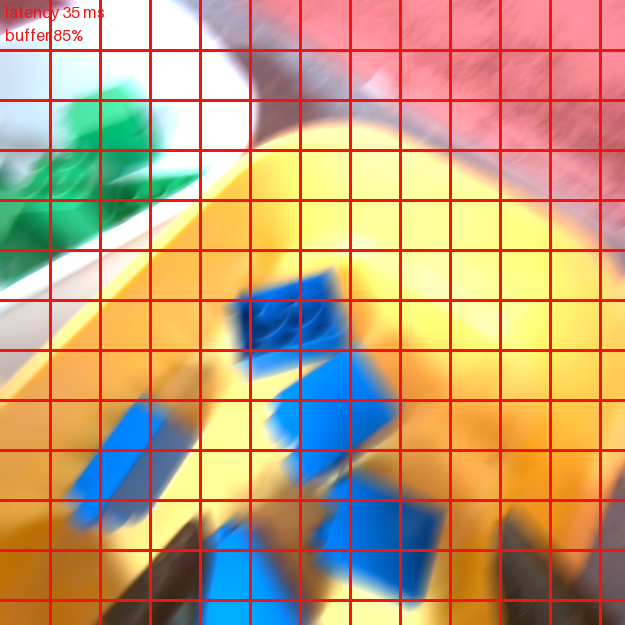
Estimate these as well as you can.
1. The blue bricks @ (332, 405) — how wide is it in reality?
0.041 m
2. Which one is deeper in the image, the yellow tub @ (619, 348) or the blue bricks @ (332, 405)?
the blue bricks
